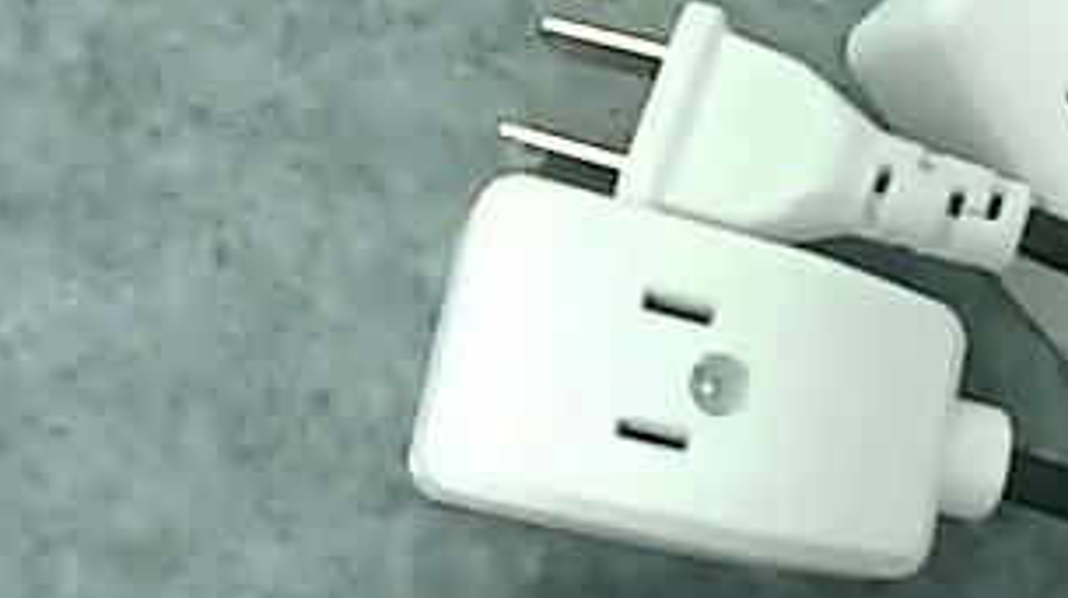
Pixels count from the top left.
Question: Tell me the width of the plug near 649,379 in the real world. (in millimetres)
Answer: It's about 30 millimetres across.

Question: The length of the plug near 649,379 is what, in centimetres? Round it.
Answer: It's about 6 centimetres long.

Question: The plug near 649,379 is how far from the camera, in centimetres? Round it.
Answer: It's roughly 14 centimetres from the lens.

